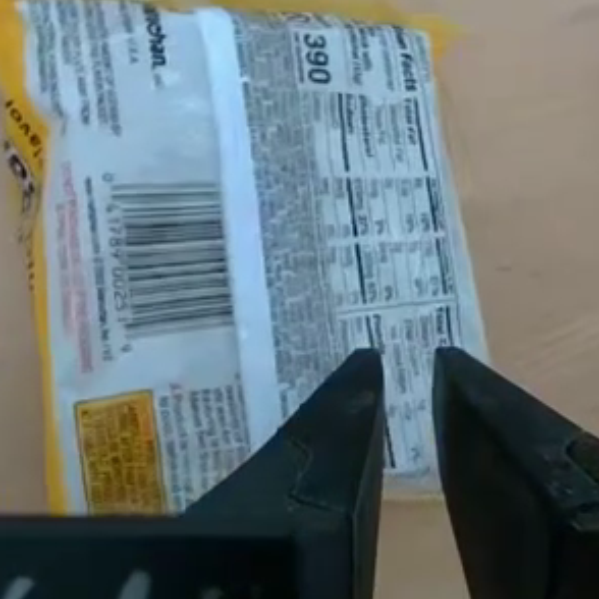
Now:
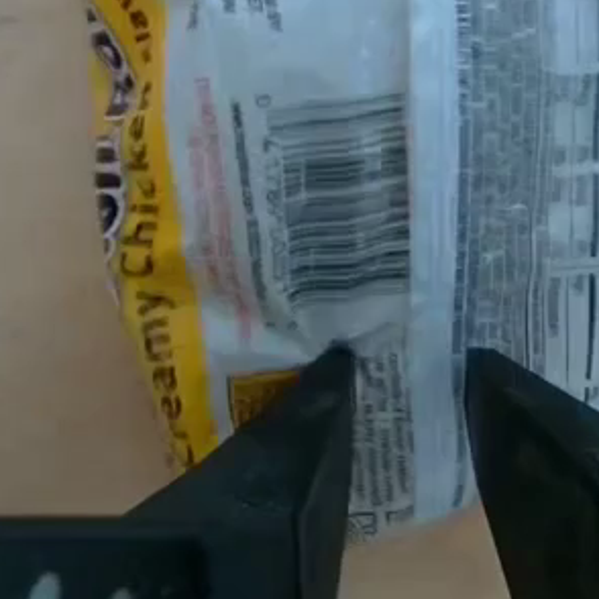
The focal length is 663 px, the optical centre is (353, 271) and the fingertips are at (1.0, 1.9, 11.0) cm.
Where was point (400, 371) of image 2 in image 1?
[236, 401]
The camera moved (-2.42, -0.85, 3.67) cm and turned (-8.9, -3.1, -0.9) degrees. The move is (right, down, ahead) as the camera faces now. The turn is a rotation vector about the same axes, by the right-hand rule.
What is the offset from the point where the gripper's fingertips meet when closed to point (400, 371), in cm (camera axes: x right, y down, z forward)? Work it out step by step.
In image 1: (236, 401)
Lens distortion: small
Without the rotation = (236, 401) rotated by (8.9, 3.1, 0.9) degrees = (273, 294)
Parallax in x = 273 - 400 = -127 px
Pixels from centre = 273 - 353 = -80 px
Depth = (focal length × move right - pixels from centre × move ahead) / parallax = (663 × (-2.42) - (-80) × 3.67) / (-127) = (-1604.46 - (-293.6)) / (-127) = -1310.86 / (-127) = 10.3 cm
Right of the camera = (x - centre x) × depth / focal length = (400 - 353) × 10.3 / 663 = 0.7 cm
Down from the camera = (y - centre y) × depth / focal length = (371 - 271) × 10.3 / 663 = 1.6 cm
From the fingertips = (right, down, depth) - fingertips = (0.7, 1.6, 10.3) - (1.0, 1.9, 11.0) = (-0.3, -0.3, -0.7) cm
Between the fingers? yes
